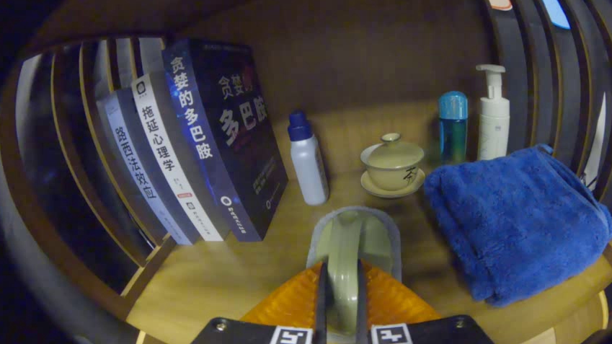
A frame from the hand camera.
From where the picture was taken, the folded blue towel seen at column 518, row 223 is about 12.2 cm away.
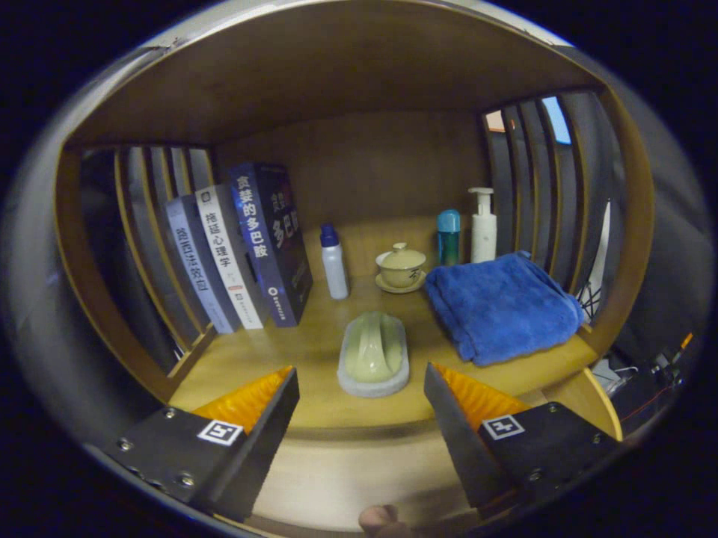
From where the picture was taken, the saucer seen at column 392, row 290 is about 38.7 cm away.
